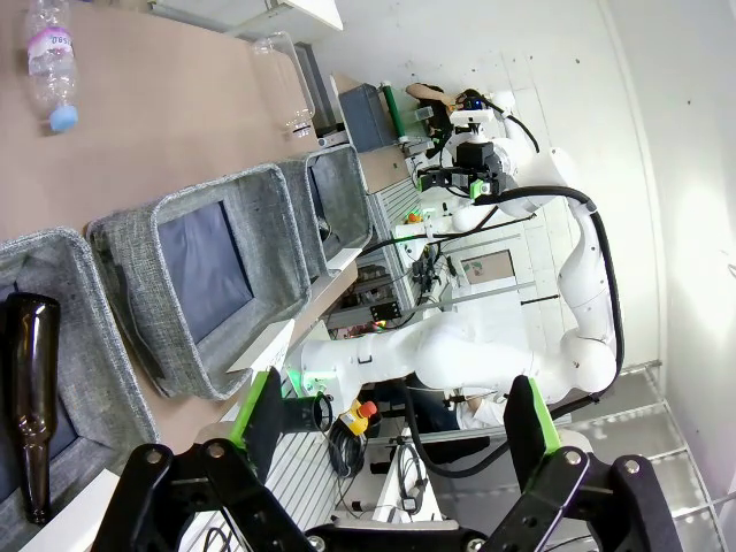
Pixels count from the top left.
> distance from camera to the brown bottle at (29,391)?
9.7in.
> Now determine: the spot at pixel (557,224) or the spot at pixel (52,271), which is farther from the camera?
The spot at pixel (557,224).
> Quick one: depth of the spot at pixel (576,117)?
92.1in.
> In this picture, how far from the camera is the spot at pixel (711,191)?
60.4in.
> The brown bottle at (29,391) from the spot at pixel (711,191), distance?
95.7in.
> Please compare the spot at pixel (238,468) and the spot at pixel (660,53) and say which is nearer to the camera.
The spot at pixel (238,468).
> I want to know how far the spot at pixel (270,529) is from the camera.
2.9in.
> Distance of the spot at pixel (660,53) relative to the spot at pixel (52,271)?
102.5in.
